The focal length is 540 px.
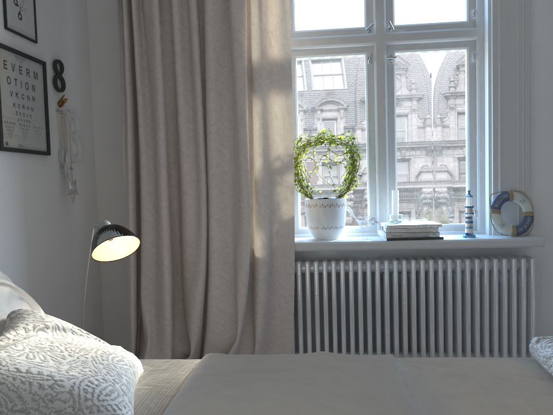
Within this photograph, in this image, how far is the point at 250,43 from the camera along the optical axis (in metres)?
2.63

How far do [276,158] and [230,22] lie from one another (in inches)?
27.2

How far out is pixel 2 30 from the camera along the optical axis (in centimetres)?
215

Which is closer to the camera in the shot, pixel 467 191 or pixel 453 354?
pixel 453 354

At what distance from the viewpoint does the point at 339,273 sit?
9.21ft

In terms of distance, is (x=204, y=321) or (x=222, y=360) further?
(x=204, y=321)

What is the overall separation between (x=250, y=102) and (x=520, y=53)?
1348 mm

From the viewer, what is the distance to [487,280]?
2.59 metres

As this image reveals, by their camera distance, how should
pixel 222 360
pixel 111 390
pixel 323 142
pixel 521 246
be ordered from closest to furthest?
pixel 111 390
pixel 222 360
pixel 521 246
pixel 323 142

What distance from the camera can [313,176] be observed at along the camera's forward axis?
2925 mm

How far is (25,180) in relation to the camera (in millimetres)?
2265

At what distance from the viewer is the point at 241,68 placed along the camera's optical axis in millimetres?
2532

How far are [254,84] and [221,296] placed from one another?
1026 millimetres

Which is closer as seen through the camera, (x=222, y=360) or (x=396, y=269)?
(x=222, y=360)

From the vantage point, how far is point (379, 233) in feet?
9.08

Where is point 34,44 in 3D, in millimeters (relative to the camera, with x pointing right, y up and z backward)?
(-1056, 711, -2378)

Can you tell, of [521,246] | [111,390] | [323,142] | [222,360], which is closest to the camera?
[111,390]

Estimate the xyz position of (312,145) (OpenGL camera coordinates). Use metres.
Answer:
(0.18, 0.31, -2.73)

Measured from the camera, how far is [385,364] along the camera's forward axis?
4.51ft

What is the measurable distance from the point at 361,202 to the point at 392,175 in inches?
8.6

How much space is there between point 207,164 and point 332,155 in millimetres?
712

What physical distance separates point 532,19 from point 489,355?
5.44 feet

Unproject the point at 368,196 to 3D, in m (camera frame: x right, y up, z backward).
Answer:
(0.49, 0.06, -2.88)
